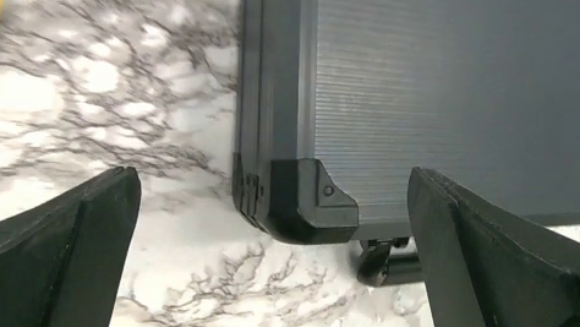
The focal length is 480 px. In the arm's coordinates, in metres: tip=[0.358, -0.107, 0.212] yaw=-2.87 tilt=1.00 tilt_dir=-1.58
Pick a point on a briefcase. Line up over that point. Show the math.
Briefcase: at (449, 52)
Going straight down, the gripper lands at: (171, 164)
Error right in the picture ≈ 0.159 m
Error up in the picture ≈ 0.071 m
Picture right, in the arm's axes = (cos(yaw), sin(yaw)) = (cos(-2.87), sin(-2.87)) = (-0.963, -0.268)
Picture up, in the arm's axes = (-sin(yaw), cos(yaw)) = (0.268, -0.963)
Move = error right · picture right + error up · picture up = 0.159 · (-0.963, -0.268) + 0.071 · (0.268, -0.963) = (-0.134, -0.111) m
Target = tip + move = (0.358, -0.107) + (-0.134, -0.111) = (0.224, -0.218) m
Distance to move = √((-0.134)² + (-0.111)²) = 0.174 m
Already lined up (within 0.02 m)? 0.174 ≥ 0.02, so no
